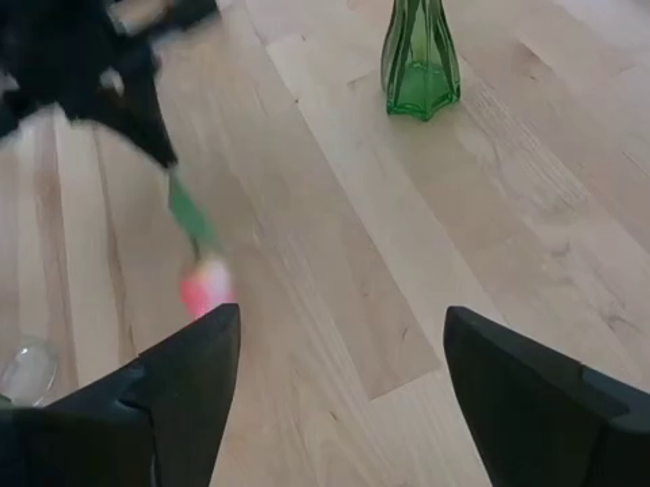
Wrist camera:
Which is the far one, the point at (546, 241) or the point at (559, 399)? Answer: Farther: the point at (546, 241)
Is the point at (642, 130) less than 7 inches away from where the picture was taken? Answer yes or no. Answer: no
Out of the point at (275, 407) and the point at (578, 457), which is closer in? Answer: I'd say the point at (578, 457).
Can you see whether the point at (39, 364) or the point at (48, 214) is farther from the camera? Answer: The point at (48, 214) is the farther one.
